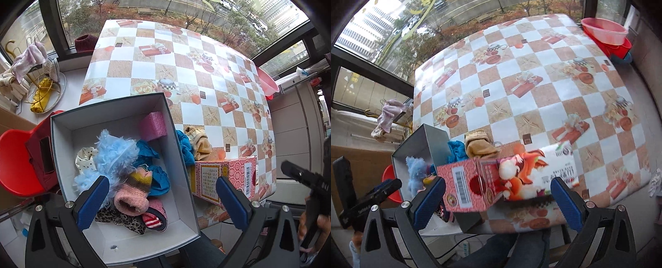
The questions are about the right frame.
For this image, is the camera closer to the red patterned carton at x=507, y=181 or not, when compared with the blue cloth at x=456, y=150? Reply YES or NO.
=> YES.
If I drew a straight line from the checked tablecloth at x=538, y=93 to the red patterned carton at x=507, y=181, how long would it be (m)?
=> Close to 0.235 meters.
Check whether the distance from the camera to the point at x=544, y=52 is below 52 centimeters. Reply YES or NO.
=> YES.
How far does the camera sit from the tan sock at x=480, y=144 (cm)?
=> I'd estimate 29.7 centimeters.
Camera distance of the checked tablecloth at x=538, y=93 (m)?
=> Approximately 0.309 meters.
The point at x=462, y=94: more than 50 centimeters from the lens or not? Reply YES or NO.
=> NO.
